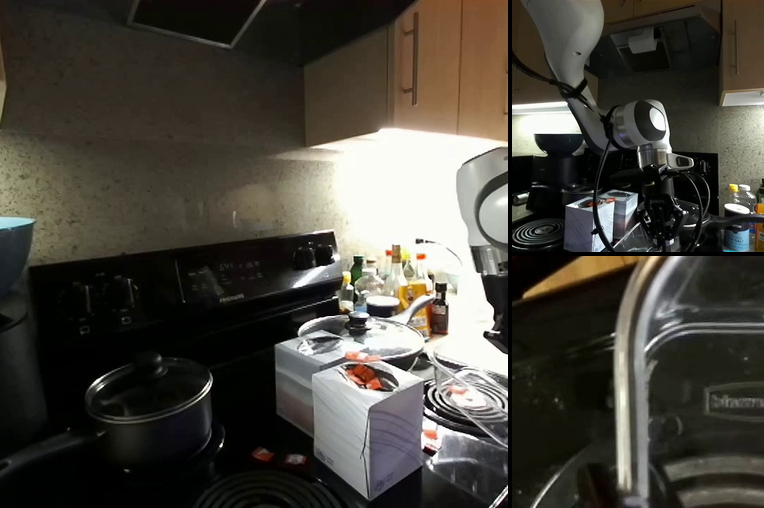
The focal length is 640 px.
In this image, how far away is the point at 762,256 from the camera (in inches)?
8.05

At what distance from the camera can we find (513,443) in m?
0.26

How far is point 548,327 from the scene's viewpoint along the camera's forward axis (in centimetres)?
24.6

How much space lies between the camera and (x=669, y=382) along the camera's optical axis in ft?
0.79

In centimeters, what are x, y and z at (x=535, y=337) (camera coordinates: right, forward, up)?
(-4.0, 24.7, 1.7)

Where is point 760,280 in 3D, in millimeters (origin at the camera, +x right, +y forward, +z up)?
(37, 213, 31)

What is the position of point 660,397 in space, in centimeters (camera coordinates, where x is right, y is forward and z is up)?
(0.7, 24.1, -0.6)

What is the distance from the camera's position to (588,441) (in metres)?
0.26

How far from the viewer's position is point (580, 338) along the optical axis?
0.25 metres

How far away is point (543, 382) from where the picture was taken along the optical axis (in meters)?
0.25

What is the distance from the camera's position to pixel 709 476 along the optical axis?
0.785 feet

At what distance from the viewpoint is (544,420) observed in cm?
25.5
